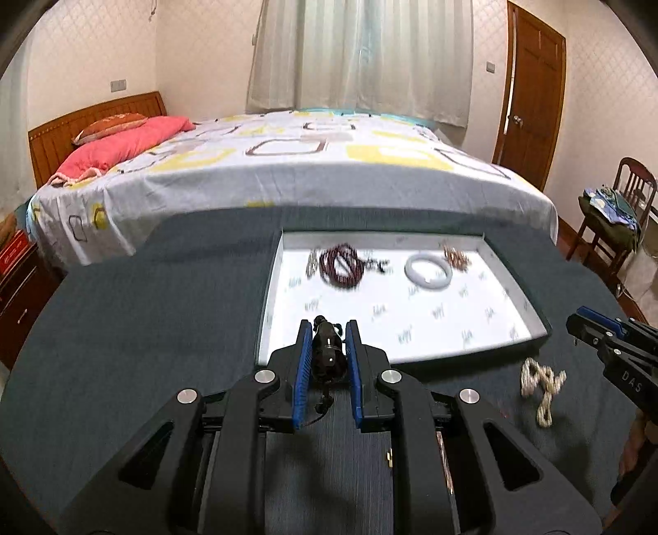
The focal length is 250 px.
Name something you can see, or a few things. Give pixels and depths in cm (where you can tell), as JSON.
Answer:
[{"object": "white-lined green tray", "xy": [267, 313], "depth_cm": 25.1}, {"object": "bed", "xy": [288, 165], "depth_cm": 50.8}, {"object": "white bangle", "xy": [428, 272]}, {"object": "dark red bead bracelet", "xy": [341, 266]}, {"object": "dark pendant", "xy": [327, 354], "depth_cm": 10.9}]

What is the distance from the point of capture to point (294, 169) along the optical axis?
19.99 inches

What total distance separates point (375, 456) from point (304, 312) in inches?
6.55

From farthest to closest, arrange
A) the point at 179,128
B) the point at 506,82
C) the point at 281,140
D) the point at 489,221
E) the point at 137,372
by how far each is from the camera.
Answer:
1. the point at 506,82
2. the point at 179,128
3. the point at 281,140
4. the point at 489,221
5. the point at 137,372

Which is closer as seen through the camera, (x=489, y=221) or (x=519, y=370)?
(x=519, y=370)

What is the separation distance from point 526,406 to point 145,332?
0.431 m

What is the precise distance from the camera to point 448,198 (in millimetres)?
515

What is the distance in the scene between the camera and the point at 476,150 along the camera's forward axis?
1.745 metres

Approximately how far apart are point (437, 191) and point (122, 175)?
90.9 centimetres

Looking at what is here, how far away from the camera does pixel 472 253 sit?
37.2 centimetres

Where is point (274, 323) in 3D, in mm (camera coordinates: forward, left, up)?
(260, 59, -61)

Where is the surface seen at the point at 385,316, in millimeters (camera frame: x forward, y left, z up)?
(274, -62, -56)

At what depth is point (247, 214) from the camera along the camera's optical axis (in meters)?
0.482

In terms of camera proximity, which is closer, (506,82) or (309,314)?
(309,314)

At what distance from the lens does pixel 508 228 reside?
0.489m

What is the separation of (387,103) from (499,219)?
4.664 feet

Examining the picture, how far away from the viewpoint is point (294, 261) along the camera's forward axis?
34.4 cm

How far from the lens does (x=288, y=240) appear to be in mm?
355
